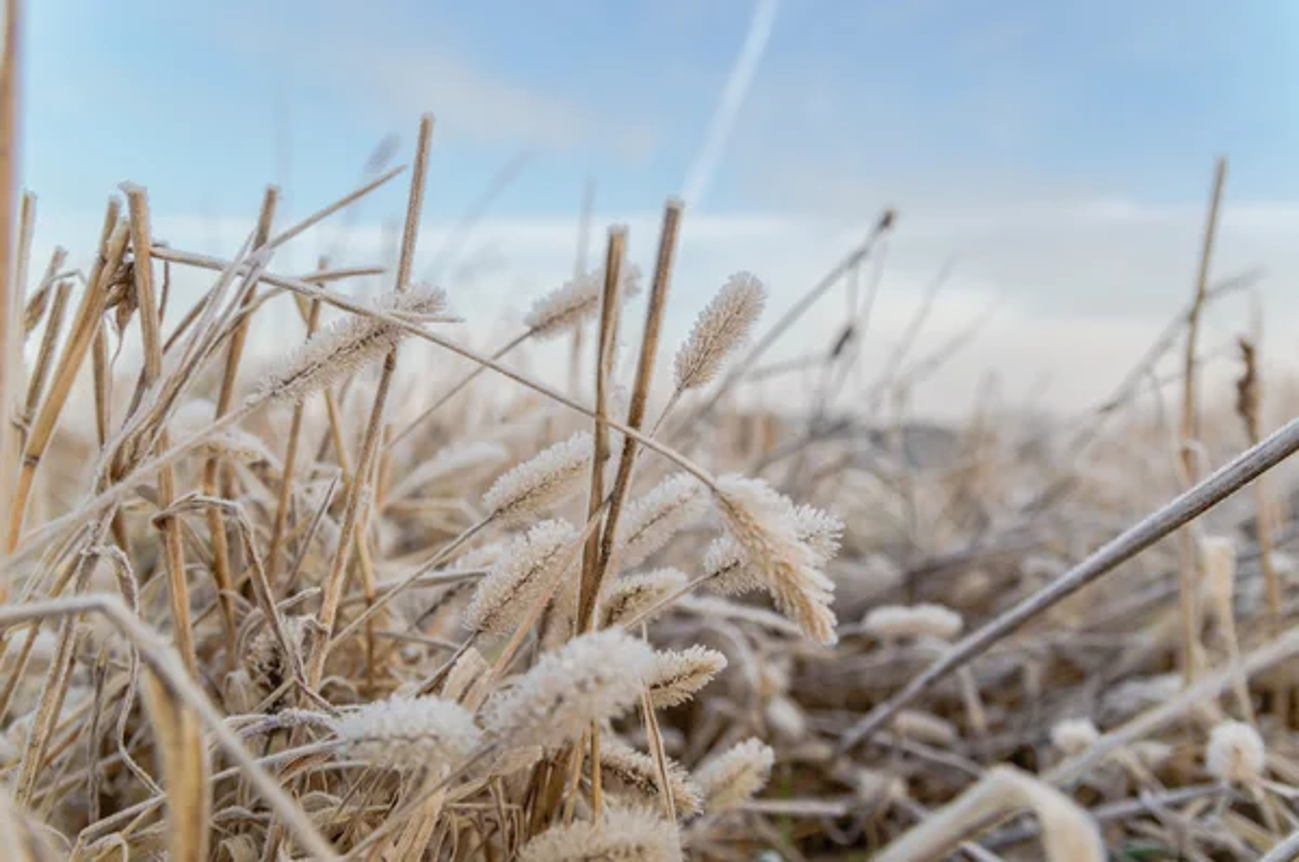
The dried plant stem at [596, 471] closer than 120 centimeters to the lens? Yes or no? yes
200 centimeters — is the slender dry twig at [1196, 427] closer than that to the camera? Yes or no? yes
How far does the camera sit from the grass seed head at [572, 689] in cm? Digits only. 41.9
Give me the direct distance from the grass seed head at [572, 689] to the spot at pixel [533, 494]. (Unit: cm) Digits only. 11.4
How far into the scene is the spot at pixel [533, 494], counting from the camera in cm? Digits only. 52.3
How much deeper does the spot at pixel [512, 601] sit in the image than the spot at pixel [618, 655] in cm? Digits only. 8.9
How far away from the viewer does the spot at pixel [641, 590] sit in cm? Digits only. 54.6
